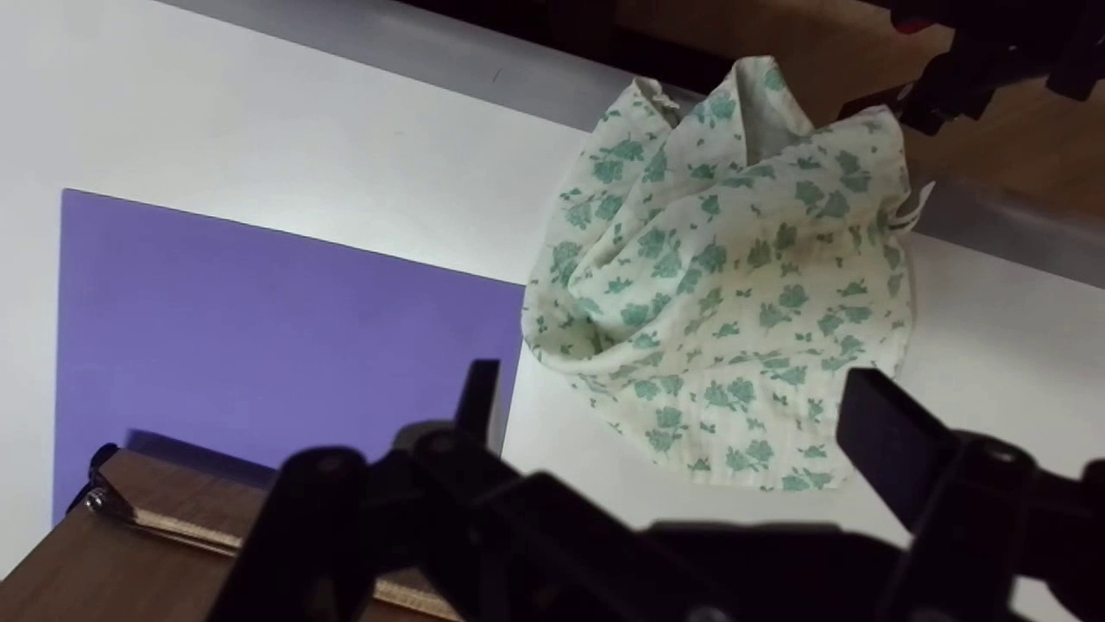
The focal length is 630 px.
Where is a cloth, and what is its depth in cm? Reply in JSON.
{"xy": [719, 288], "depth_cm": 27.4}
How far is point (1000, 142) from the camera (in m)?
1.001
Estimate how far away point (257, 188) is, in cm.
33.9
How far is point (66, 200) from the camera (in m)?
0.346
